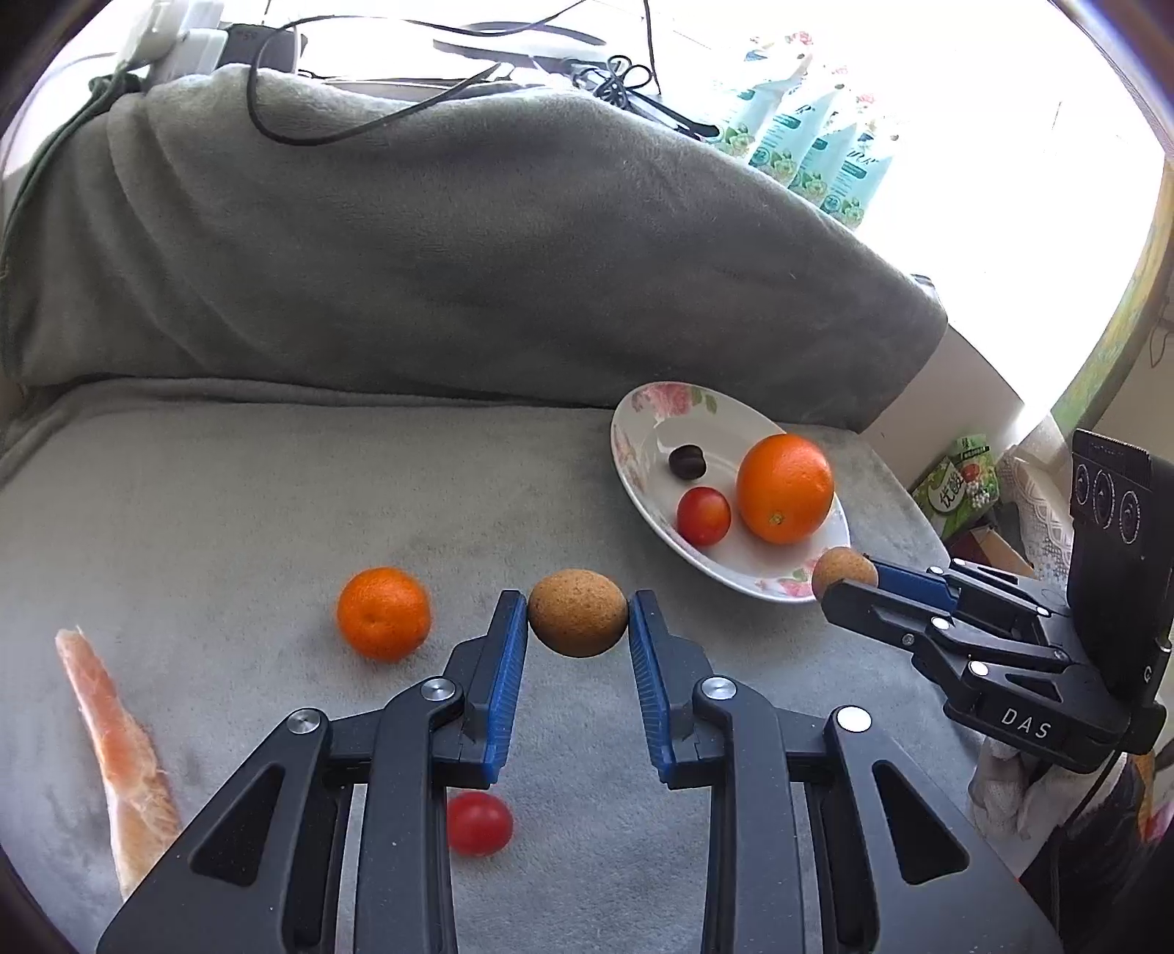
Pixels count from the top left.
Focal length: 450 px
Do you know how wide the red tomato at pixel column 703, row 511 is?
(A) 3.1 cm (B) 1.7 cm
(A)

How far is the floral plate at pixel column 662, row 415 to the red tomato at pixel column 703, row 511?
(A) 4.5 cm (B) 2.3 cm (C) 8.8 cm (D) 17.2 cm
(C)

